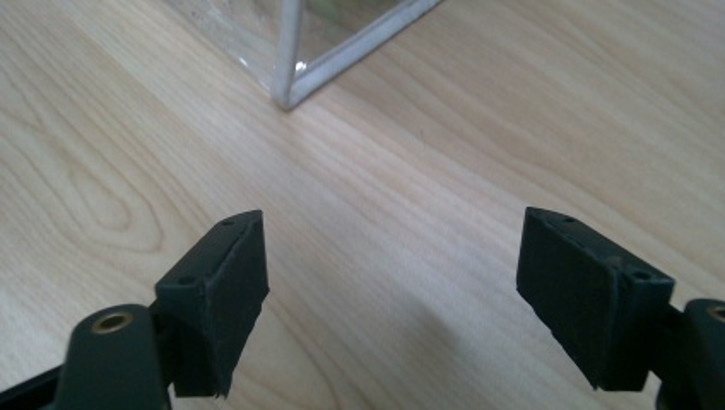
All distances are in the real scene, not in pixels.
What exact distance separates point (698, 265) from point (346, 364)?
14.9 centimetres

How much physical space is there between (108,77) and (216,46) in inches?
1.78

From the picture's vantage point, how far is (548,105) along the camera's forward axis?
0.592 feet

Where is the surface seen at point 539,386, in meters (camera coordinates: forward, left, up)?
(0.120, -0.058, -0.059)

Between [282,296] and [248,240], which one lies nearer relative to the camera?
[248,240]

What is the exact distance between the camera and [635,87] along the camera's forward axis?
0.196 meters

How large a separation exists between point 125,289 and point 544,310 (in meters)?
0.119

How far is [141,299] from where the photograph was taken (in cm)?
11.4

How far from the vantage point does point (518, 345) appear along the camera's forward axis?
0.125m

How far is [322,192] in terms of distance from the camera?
140 mm

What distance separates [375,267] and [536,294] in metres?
0.056

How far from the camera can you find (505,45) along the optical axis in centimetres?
19.6

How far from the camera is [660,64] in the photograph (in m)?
0.209

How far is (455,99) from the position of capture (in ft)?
0.566

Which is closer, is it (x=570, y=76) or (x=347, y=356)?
(x=347, y=356)

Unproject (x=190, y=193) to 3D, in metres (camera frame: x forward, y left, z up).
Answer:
(0.132, 0.061, 0.004)

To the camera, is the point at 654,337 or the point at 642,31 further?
the point at 642,31

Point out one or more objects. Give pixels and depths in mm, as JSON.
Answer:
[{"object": "bag", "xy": [291, 91], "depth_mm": 155}]
